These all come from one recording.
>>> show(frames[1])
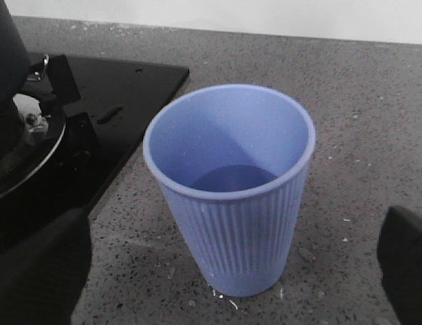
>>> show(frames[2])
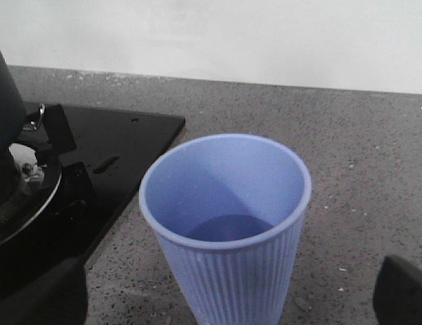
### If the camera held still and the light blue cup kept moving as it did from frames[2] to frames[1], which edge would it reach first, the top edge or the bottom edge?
The top edge.

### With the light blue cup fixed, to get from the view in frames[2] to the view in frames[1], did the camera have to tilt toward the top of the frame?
No.

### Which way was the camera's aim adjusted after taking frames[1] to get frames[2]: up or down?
Up.

